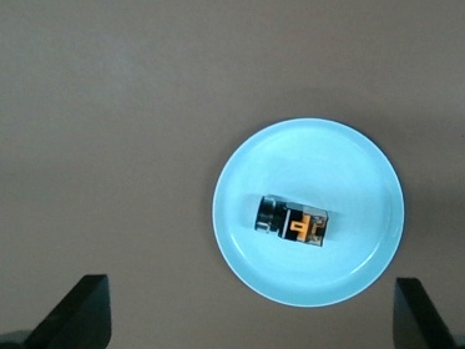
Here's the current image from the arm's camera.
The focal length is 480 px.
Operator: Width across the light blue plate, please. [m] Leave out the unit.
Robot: 0.187
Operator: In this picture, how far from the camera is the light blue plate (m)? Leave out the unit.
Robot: 0.482
